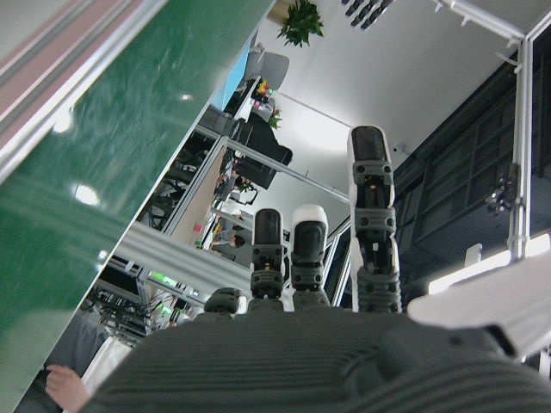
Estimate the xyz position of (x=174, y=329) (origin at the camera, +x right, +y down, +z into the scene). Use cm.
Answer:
(-2.3, 2.7, 8.9)

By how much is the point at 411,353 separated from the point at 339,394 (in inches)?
0.57

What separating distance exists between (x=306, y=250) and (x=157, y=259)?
19.79 inches

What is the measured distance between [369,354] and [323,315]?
1.7 centimetres

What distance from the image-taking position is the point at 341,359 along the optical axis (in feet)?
0.253

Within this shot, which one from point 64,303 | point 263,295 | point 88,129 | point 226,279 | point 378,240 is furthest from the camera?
point 226,279

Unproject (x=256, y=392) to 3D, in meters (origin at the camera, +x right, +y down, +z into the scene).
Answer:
(-0.003, 0.033, 0.071)

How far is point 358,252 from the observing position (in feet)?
0.558

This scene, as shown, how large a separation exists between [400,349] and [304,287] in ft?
0.447

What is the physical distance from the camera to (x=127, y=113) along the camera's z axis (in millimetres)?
338

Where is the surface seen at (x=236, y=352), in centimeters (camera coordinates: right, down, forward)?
(-0.8, 2.9, 8.1)

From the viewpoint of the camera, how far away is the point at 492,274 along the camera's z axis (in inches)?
3.17

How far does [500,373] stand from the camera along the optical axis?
0.061 metres

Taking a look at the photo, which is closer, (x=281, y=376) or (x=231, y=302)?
(x=281, y=376)

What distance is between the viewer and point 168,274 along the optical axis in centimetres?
65.6

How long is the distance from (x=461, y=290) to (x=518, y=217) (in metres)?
1.022

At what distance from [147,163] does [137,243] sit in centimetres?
27.1

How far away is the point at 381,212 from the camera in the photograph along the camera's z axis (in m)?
0.165

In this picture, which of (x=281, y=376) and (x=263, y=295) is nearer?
(x=281, y=376)

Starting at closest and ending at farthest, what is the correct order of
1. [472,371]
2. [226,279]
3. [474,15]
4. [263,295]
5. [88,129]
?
[472,371], [263,295], [88,129], [226,279], [474,15]

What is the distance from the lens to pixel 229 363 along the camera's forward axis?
78 millimetres

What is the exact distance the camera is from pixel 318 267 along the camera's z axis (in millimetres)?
210

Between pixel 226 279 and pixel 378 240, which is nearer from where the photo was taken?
pixel 378 240
